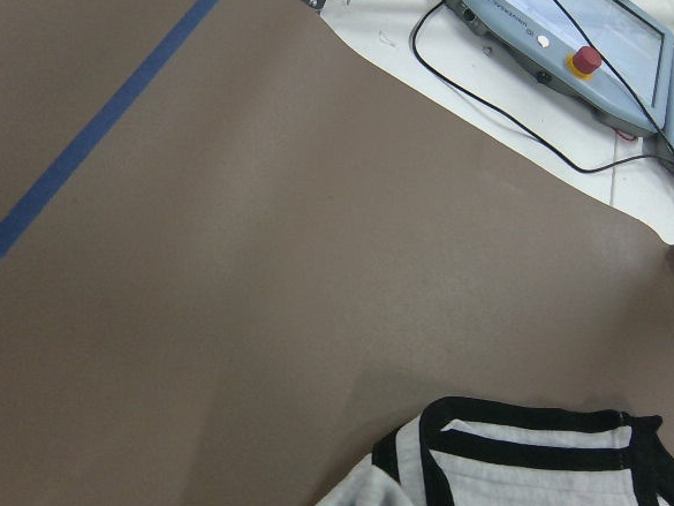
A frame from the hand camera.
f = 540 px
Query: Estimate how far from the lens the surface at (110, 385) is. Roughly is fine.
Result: about 9 inches
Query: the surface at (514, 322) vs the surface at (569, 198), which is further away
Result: the surface at (569, 198)
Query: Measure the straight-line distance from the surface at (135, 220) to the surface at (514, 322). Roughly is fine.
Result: about 9 inches
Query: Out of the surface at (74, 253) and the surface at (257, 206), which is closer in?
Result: the surface at (74, 253)
